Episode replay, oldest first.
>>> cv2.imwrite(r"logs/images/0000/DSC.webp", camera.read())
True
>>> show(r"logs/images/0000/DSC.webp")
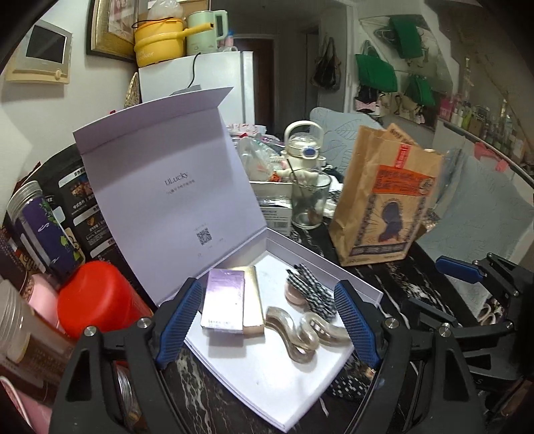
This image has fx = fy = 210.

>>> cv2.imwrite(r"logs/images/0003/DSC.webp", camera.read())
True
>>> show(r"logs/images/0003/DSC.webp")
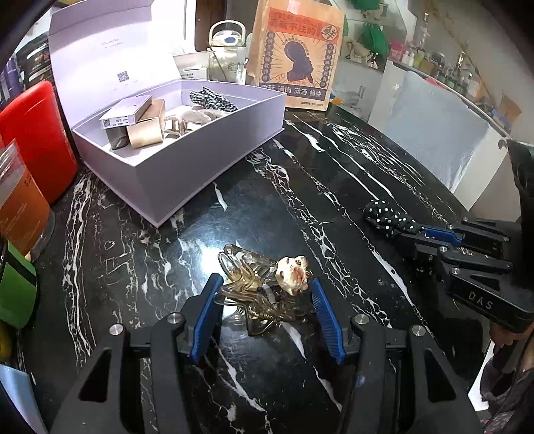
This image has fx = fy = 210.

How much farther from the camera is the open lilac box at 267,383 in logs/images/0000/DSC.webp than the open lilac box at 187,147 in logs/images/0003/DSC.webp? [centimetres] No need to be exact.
6 cm
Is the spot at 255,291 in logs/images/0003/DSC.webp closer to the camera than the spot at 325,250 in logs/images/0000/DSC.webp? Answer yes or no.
Yes
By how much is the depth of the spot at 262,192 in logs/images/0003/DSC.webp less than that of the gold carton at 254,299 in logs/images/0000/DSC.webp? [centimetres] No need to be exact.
8 cm
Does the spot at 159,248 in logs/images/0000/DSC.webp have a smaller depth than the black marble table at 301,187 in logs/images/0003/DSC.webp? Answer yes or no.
No
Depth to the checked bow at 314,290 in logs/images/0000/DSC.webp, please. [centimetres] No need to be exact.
~27 cm
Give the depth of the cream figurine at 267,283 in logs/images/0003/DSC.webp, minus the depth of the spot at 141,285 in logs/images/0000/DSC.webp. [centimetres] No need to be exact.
-14 cm
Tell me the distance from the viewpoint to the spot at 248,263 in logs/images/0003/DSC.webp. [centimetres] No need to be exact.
~11 cm
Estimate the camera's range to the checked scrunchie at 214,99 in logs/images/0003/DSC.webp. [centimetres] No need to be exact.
~24 cm
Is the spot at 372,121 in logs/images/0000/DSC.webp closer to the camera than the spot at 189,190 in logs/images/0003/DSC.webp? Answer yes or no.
No
